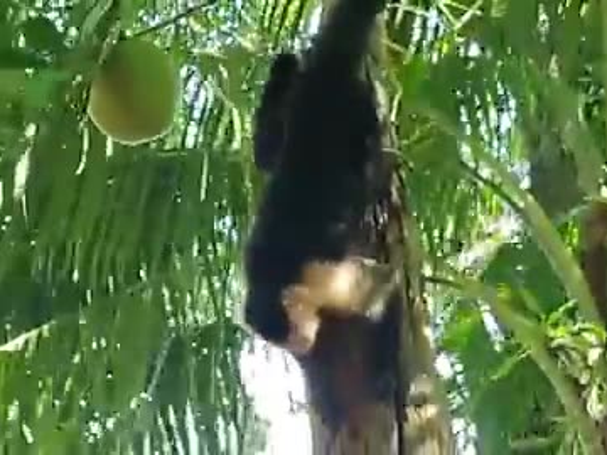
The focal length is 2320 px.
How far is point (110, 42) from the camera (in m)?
2.912
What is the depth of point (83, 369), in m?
4.417
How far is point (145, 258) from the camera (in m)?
4.375
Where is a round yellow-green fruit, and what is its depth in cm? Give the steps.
Position in the image: (134, 93)
Opposite edges: (123, 142), (145, 41)
Size in pixels = √((145 - 123)² + (142 - 41)²) = 103 px
Physical size ≈ 13.5 cm
Distance = focal length × physical size / size in pixels = 2320 × 13.5 / 103 = 304.1 cm
